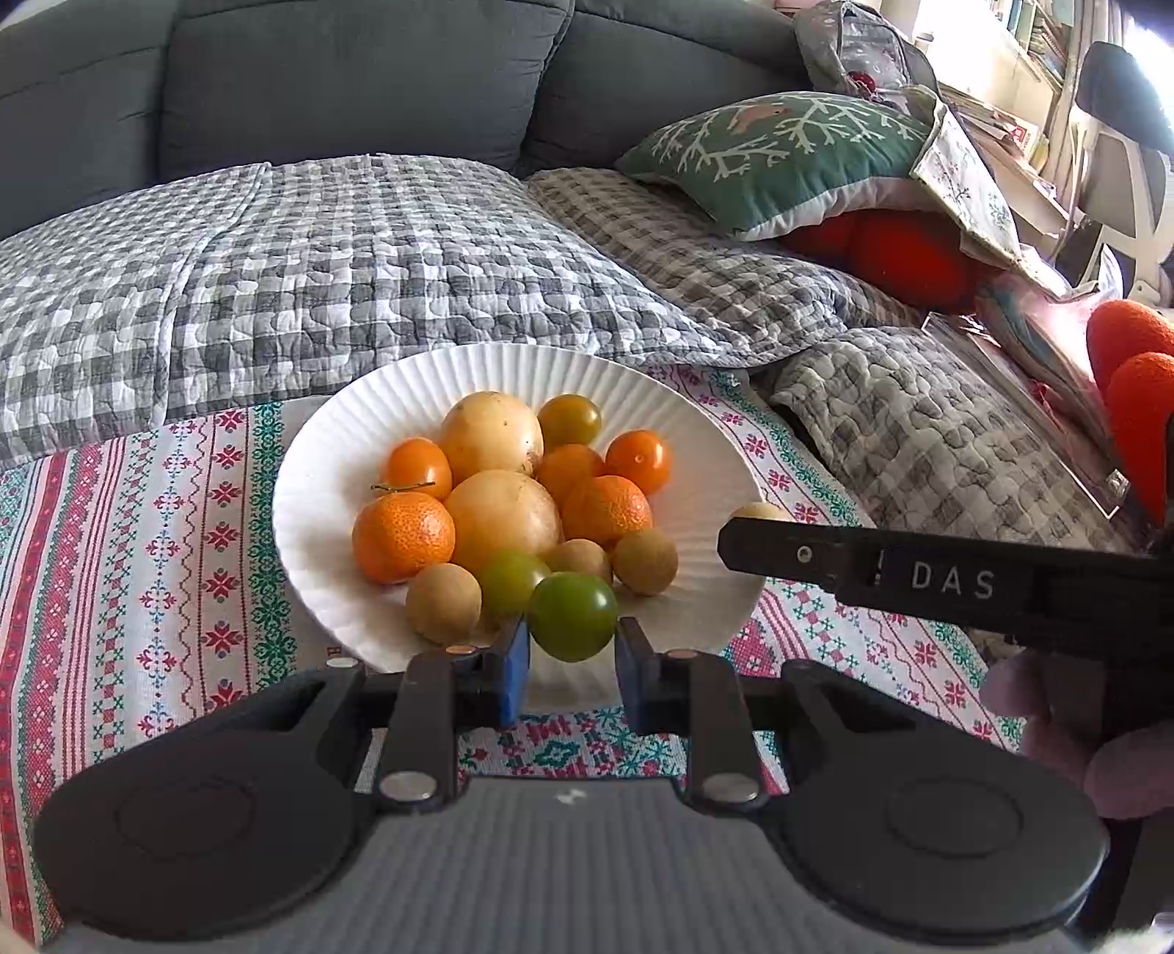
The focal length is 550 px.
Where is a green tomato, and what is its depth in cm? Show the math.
Location: (572, 614)
Opposite edges: (559, 658), (584, 573)
Size in the image = √((584 - 559)² + (658 - 573)²) = 89 px
True size ≈ 2.5 cm
Distance from the camera = focal length × true size / size in the image = 550 × 2.5 / 89 = 15.4 cm
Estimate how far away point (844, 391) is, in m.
0.34
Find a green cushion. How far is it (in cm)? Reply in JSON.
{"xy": [776, 164], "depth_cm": 40.5}
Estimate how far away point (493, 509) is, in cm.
20.8
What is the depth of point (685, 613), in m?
0.20
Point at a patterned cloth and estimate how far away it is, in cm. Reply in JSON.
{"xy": [148, 607], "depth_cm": 18.3}
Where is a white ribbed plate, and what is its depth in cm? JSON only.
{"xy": [336, 455], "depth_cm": 23.1}
